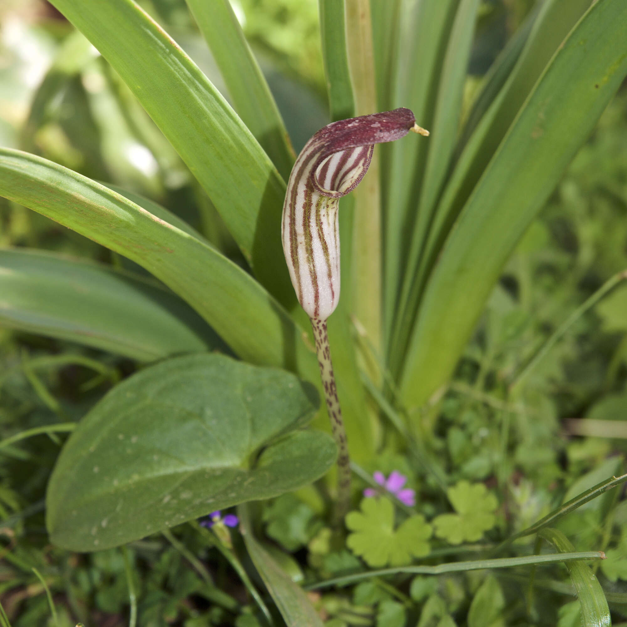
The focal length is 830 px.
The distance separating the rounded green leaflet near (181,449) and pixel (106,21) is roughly 15.1 cm.
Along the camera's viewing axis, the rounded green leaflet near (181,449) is 30.8 cm out.
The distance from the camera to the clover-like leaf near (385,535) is 32.8 cm.
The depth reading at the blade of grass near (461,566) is 28.3 cm.
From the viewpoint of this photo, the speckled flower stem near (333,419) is 29.8 cm away.
